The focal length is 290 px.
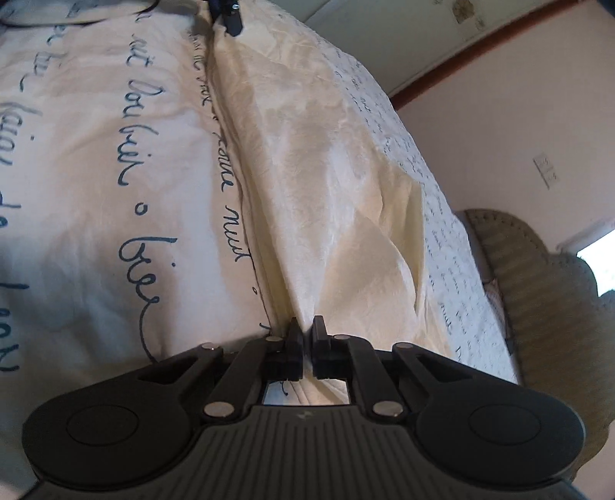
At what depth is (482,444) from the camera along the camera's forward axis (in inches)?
1.57

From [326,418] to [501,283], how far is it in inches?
57.54

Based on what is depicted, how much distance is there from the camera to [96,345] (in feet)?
0.255

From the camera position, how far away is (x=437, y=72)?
124.6 centimetres

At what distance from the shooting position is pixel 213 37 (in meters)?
0.201

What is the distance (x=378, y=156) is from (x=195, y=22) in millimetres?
244

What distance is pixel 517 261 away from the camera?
43.59 inches

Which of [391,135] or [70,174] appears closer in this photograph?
[70,174]

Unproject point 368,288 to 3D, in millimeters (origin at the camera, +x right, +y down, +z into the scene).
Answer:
(37, 17, 165)

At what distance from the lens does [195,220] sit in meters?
0.129

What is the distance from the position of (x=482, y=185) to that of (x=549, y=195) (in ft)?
1.239

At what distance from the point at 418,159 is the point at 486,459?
2.265 ft

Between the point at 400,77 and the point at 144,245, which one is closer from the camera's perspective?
the point at 144,245

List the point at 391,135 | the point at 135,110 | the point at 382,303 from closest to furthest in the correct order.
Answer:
the point at 135,110
the point at 382,303
the point at 391,135

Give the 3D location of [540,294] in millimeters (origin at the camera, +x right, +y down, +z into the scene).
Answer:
(1125, 168, 1027)

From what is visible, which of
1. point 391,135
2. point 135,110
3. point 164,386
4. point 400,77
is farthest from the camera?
point 400,77

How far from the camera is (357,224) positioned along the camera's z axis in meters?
0.187

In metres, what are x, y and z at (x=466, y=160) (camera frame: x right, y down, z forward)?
(0.848, -0.516, 1.276)

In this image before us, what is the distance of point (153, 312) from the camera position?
3.87 inches

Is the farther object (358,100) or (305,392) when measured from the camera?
(358,100)

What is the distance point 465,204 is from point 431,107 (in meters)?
0.597

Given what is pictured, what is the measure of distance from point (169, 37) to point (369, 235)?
0.227m

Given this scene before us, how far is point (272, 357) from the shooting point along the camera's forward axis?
0.094 m
